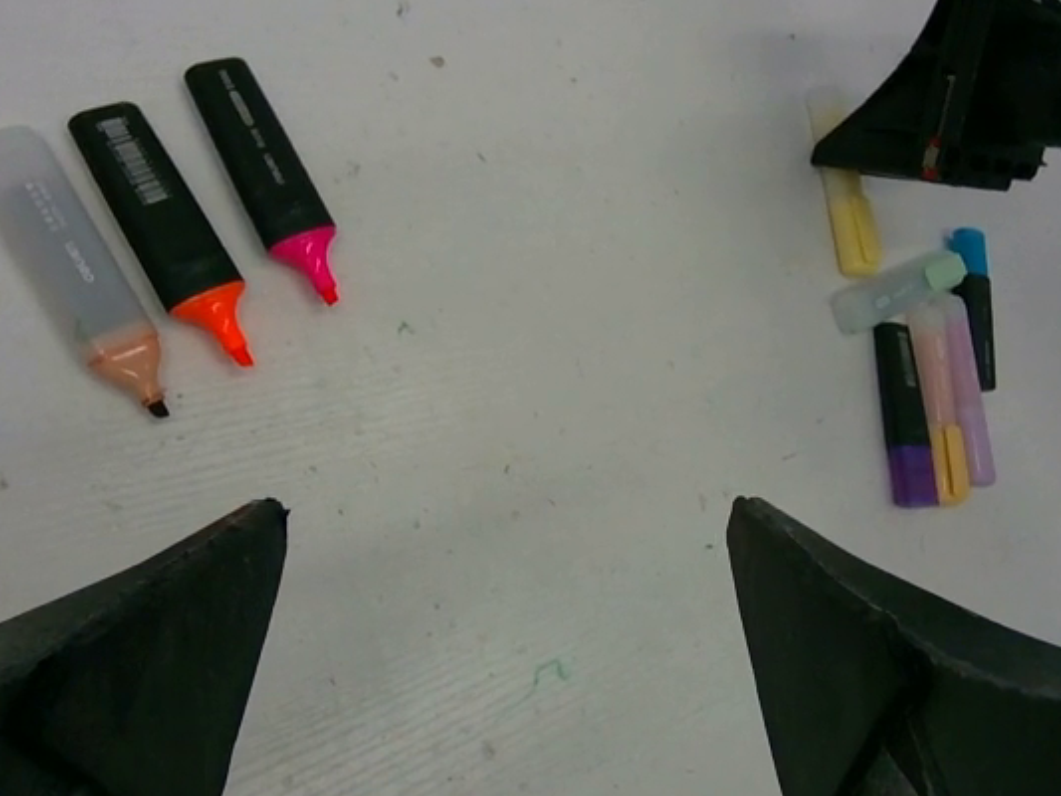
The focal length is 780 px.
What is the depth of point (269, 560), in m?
0.136
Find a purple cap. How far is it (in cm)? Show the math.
Pixel: (912, 472)
Edge pixels: (909, 445), (916, 507)
Apparent size = √((916 − 909)² + (507 − 445)²) = 62 px
Physical size ≈ 3.3 cm
Depth = focal length × physical size / apparent size = 780 × 3.3 / 62 = 41.5 cm
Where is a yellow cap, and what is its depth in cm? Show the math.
Pixel: (948, 438)
Edge pixels: (946, 426), (956, 503)
Apparent size = √((956 − 946)² + (503 − 426)²) = 78 px
Physical size ≈ 4.3 cm
Depth = focal length × physical size / apparent size = 780 × 4.3 / 78 = 43.0 cm
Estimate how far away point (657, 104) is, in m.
0.402
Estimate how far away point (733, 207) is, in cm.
41.4
